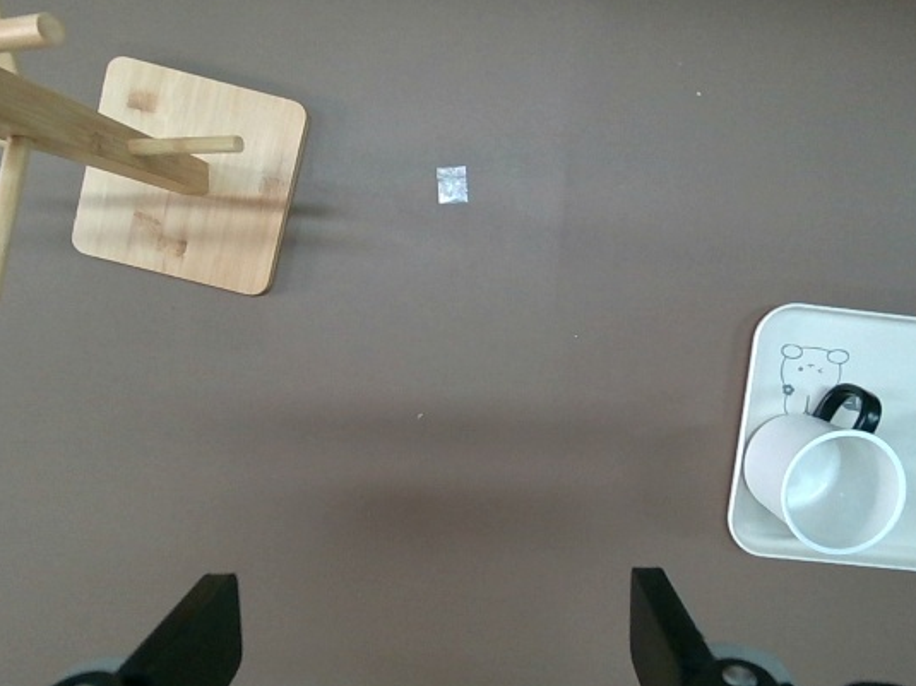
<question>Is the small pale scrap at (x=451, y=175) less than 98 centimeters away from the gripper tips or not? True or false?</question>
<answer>True.</answer>
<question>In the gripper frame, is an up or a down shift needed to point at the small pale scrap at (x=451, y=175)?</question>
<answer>Up.</answer>
